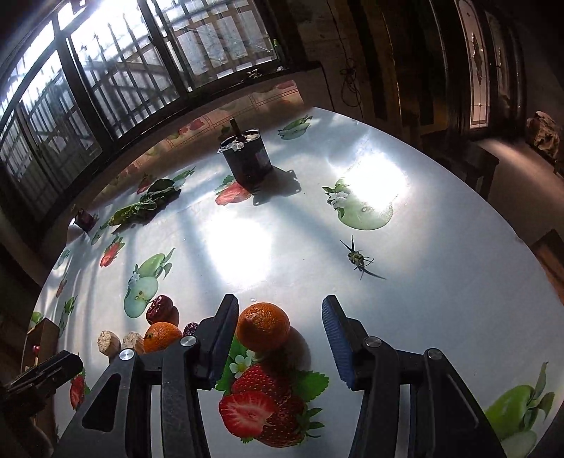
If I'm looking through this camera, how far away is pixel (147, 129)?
It's roughly 38.8 in from the lens.
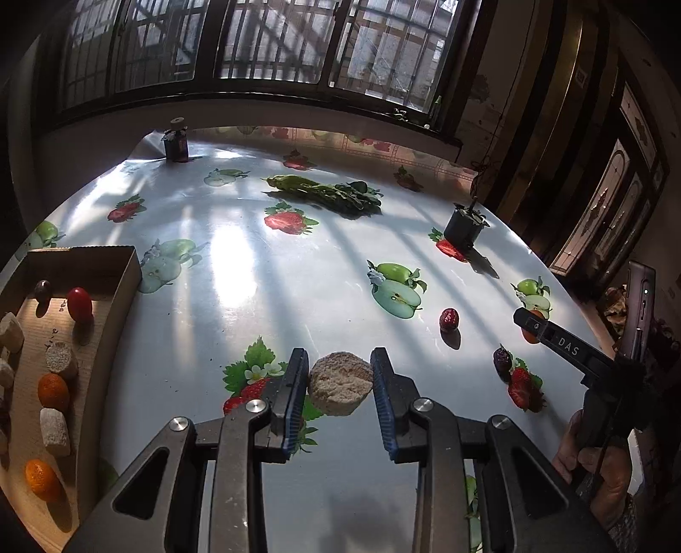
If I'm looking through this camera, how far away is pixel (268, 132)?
It's roughly 20.7 in from the lens.
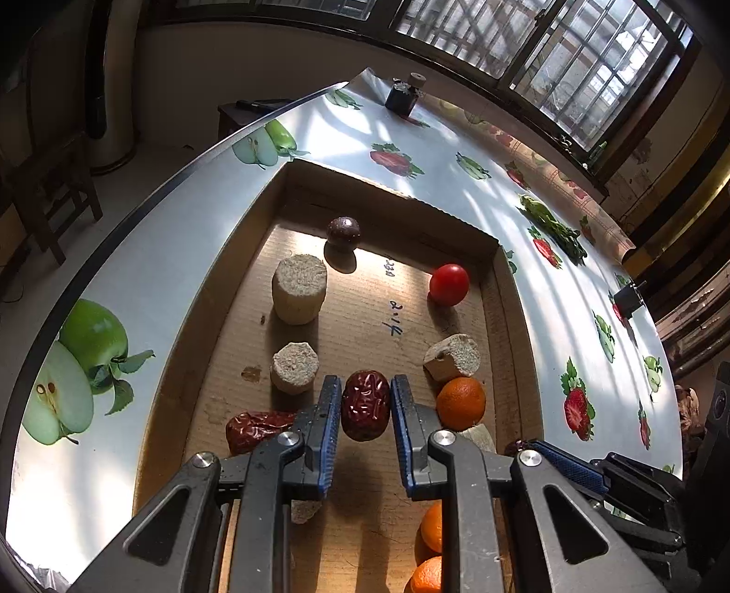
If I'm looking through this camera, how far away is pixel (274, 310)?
It's roughly 6.5 in from the lens.
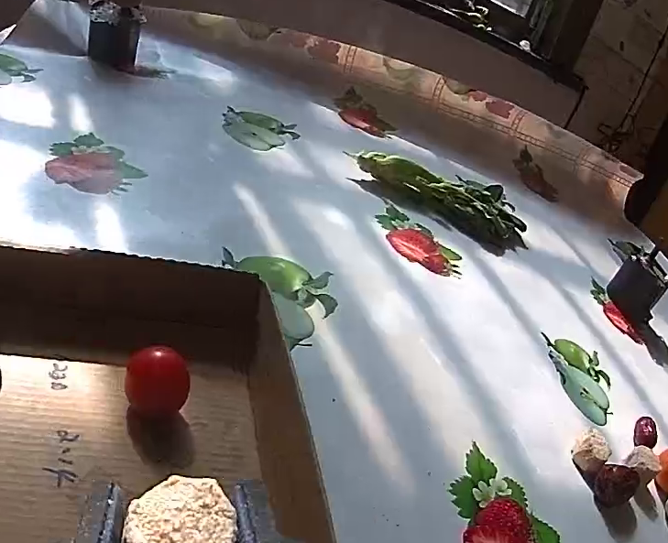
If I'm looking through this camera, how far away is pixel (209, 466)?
It's roughly 9.0 in from the lens.
